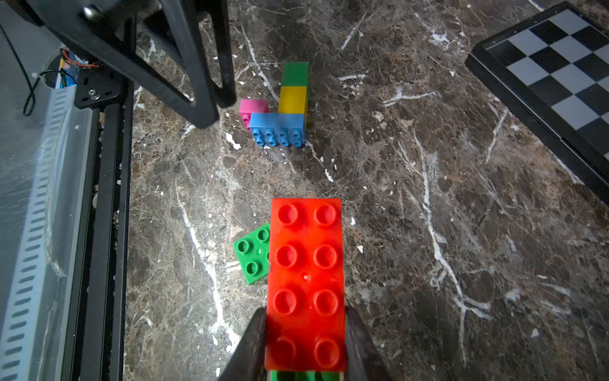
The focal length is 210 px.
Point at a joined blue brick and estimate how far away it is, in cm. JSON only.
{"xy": [276, 129], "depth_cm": 24.9}
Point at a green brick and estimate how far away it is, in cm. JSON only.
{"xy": [295, 69], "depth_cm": 27.3}
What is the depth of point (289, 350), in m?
0.080
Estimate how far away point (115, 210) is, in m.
0.262
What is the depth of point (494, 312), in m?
0.198
